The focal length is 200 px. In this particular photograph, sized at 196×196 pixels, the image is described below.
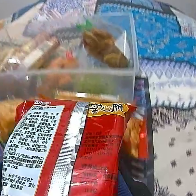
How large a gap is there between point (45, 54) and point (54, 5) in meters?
0.296

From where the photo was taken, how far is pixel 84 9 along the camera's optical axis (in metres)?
0.508

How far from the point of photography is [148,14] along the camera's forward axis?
0.502 metres

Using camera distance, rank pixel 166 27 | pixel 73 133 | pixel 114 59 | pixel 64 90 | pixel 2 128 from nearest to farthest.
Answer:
1. pixel 73 133
2. pixel 2 128
3. pixel 64 90
4. pixel 114 59
5. pixel 166 27

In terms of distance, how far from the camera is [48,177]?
0.304 feet

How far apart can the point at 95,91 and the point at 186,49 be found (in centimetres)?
24.0

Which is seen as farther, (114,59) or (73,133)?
(114,59)

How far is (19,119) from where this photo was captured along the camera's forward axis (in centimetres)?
12.6

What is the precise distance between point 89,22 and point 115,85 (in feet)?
0.373

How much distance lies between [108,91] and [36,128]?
139mm

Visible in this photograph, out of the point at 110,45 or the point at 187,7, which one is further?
the point at 187,7

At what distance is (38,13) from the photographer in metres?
0.512

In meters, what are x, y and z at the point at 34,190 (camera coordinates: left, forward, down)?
(0.029, 0.087, 0.045)

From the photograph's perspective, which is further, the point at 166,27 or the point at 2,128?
the point at 166,27

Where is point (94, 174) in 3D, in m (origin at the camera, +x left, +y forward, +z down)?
(0.001, 0.095, 0.038)

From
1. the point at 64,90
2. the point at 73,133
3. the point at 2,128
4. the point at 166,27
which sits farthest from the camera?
the point at 166,27

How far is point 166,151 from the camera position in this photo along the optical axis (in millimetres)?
197

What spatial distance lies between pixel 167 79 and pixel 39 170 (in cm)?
26.4

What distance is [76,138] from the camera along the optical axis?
0.111m

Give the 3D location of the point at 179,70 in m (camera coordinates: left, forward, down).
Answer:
(-0.139, 0.322, -0.048)

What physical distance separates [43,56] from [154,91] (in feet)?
0.583

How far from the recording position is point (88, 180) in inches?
3.67

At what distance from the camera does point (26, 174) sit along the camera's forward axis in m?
0.093
